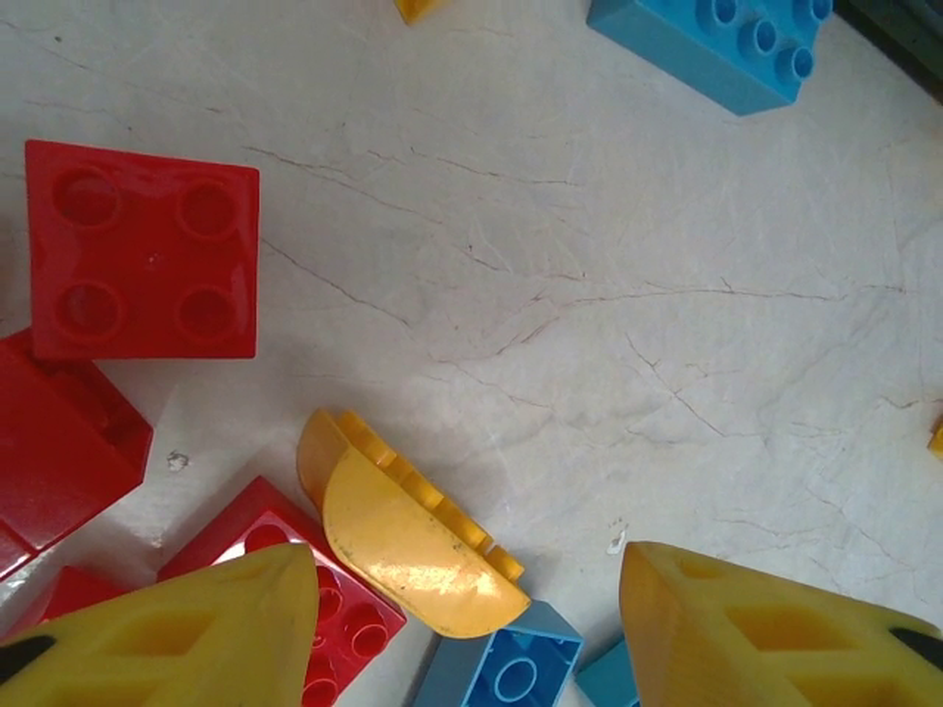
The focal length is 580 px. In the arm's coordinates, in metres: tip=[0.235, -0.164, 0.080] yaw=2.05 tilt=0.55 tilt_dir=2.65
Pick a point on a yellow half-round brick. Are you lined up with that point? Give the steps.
Yellow half-round brick: pixel (416, 533)
Where the gripper would land: (397, 503)
Gap right in the image ≈ 0.004 m
Gap up in the image ≈ -0.008 m
Image right, in the arm's axes = (cos(yaw), sin(yaw)) = (cos(2.05), sin(2.05)) = (-0.461, 0.887)
Image up, in the arm's axes = (-sin(yaw), cos(yaw)) = (-0.887, -0.461)
Move = gap right * image right + gap up * image up = 0.004 * (-0.461, 0.887) + (-0.008) * (-0.887, -0.461) = (0.005, 0.007) m
Goal = tip + move = (0.235, -0.164) + (0.005, 0.007) = (0.240, -0.157) m
Distance to move = sqrt(0.005^2 + 0.007^2) = 0.009 m
Lined up (within 0.02 m)? 0.009 < 0.02, so yes
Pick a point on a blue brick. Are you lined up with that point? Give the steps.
Blue brick: pixel (519, 670)
Where the gripper would land: (397, 503)
Gap right in the image ≈ 0.038 m
Gap up in the image ≈ -0.061 m
Image right, in the arm's axes = (cos(yaw), sin(yaw)) = (cos(2.05), sin(2.05)) = (-0.461, 0.887)
Image up, in the arm's axes = (-sin(yaw), cos(yaw)) = (-0.887, -0.461)
Move = gap right * image right + gap up * image up = 0.038 * (-0.461, 0.887) + (-0.061) * (-0.887, -0.461) = (0.037, 0.062) m
Goal = tip + move = (0.235, -0.164) + (0.037, 0.062) = (0.272, -0.102) m
Distance to move = sqrt(0.037^2 + 0.062^2) = 0.072 m
Lined up (within 0.02 m)? 0.072 >= 0.02, so no
